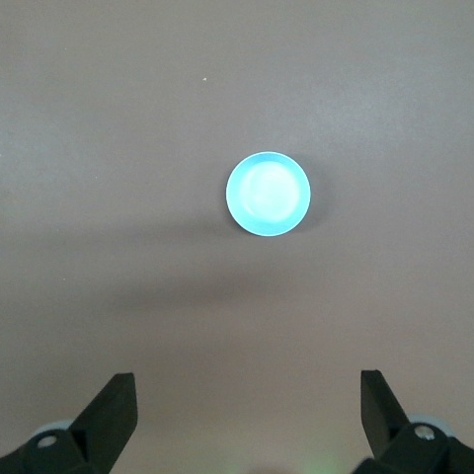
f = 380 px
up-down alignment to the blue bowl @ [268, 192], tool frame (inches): 3 up
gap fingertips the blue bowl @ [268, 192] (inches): 17
